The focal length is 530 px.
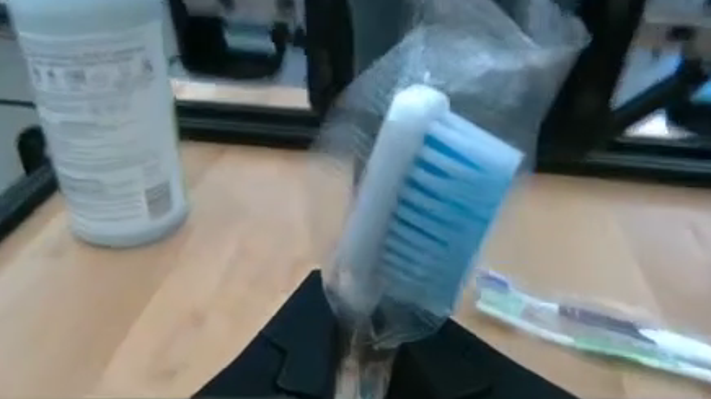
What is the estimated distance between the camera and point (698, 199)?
0.540m

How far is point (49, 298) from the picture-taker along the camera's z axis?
37.4cm

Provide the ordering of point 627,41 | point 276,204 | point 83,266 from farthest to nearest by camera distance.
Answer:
point 276,204, point 83,266, point 627,41

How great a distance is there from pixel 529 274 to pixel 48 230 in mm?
409

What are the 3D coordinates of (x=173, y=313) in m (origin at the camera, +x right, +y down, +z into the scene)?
(-0.132, 0.083, 0.371)

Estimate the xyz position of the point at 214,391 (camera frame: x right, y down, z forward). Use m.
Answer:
(-0.017, 0.023, 0.060)

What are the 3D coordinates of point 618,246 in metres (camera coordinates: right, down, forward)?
(0.220, 0.040, 0.470)

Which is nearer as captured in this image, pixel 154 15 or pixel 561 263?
pixel 154 15

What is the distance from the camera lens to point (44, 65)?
0.341 meters

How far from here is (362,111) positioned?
0.269 feet

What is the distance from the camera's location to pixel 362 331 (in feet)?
0.271

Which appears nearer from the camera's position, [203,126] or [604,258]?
[604,258]

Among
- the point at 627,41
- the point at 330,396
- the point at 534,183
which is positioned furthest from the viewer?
the point at 534,183

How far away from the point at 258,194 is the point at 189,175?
0.269ft

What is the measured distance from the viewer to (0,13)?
136.89 inches

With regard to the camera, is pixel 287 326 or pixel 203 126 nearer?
pixel 287 326

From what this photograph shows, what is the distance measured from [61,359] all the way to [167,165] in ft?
0.547

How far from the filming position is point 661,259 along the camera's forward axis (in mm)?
458

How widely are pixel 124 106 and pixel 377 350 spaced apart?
0.343 m

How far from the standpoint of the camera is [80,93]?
35.0 centimetres

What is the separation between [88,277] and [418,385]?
15.45 inches

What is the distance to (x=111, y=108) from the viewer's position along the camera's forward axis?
0.361 m
